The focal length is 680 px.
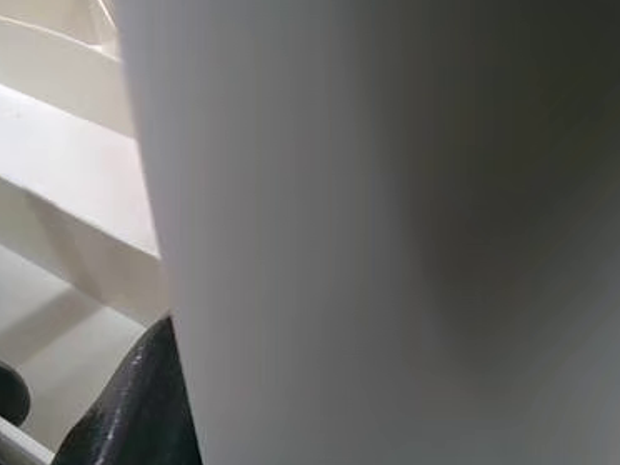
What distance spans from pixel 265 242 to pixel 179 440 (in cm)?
2.0

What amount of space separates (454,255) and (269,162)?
0.65 inches

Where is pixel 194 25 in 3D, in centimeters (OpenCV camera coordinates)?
(-0.9, -1.5, 5.1)

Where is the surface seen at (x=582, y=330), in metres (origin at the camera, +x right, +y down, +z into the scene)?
(0.023, 0.008, 0.057)

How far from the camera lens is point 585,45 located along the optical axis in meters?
0.045

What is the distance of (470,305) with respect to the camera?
55 mm

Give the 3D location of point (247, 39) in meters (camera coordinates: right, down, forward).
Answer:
(-0.005, -0.014, 0.049)

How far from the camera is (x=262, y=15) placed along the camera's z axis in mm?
48

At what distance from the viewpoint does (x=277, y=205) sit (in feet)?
0.182

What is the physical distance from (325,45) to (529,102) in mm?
15

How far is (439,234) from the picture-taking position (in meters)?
0.052

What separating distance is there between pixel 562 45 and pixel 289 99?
19mm

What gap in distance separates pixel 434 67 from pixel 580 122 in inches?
0.43

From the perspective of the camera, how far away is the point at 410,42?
0.152 feet

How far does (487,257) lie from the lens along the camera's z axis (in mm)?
53

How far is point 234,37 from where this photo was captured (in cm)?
5.0

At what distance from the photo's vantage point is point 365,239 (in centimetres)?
5.4
